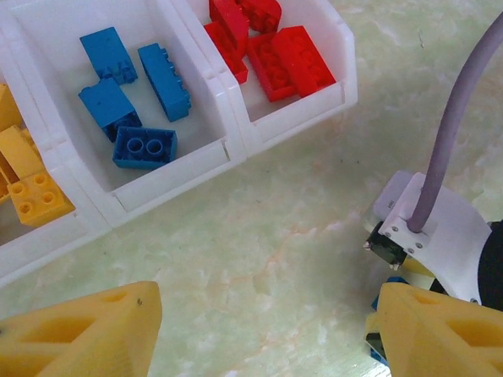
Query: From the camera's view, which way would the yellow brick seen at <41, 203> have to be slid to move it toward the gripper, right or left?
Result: right
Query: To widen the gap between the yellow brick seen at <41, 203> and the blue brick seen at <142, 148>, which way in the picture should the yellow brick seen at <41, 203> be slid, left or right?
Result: left
